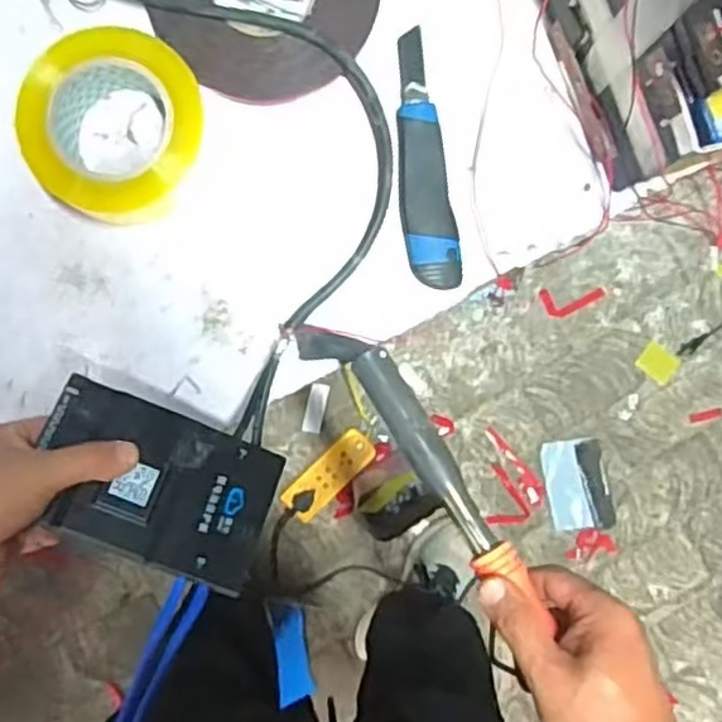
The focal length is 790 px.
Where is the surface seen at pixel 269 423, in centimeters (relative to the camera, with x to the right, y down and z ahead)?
(-15.3, 10.3, 130.3)

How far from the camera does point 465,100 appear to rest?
0.590m

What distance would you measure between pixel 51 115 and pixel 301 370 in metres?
0.250

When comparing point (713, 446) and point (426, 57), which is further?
point (713, 446)

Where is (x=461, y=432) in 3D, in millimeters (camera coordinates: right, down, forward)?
(167, 119, 1325)

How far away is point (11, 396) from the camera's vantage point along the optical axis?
0.585 m

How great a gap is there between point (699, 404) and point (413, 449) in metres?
1.008

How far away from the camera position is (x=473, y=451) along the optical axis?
52.44 inches

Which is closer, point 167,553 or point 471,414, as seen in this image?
point 167,553

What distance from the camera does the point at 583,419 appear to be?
1.352 meters

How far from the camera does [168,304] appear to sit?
591 millimetres

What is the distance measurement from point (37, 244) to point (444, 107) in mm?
324

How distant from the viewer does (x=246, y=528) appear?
1.764ft

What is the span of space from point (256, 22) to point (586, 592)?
456 millimetres

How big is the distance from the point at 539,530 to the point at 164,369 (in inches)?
35.57

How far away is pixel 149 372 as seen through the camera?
59.1cm

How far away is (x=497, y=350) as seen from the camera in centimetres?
134.4

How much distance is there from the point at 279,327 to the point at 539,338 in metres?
0.840

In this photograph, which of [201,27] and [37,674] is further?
[37,674]

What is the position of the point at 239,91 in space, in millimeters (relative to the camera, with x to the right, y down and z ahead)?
(-92, -202, 583)

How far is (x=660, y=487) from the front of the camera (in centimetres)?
135.6

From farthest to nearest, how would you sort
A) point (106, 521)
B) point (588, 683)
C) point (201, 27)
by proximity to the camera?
point (201, 27) > point (106, 521) > point (588, 683)

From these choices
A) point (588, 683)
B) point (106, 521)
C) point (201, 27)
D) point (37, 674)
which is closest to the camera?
point (588, 683)
